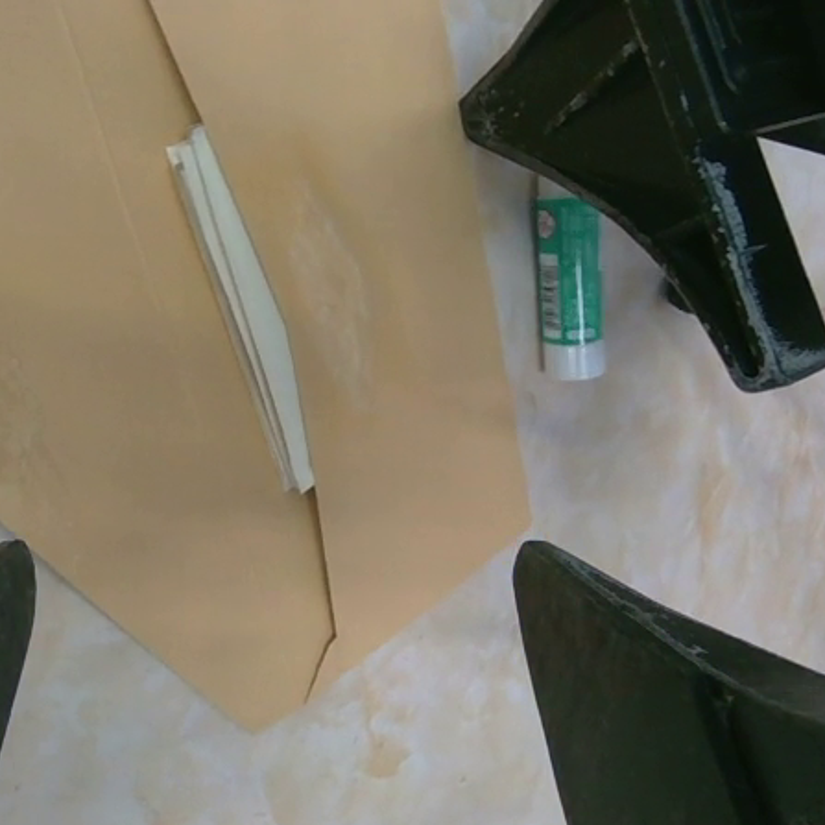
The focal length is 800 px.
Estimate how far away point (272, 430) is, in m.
0.215
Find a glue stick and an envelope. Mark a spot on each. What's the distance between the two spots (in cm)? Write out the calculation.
Glue stick: pixel (569, 277), depth ~ 25.8 cm
Envelope: pixel (259, 580), depth ~ 22.4 cm
Offset across the image ~ 13.5 cm
Depth offset = 25.8 - 22.4 = 3.4 cm
Distance = sqrt(offset across the image**2 + depth offset**2) = sqrt(13.5**2 + 3.4**2) = 13.9 cm
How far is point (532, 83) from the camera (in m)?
0.205
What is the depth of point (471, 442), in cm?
26.3
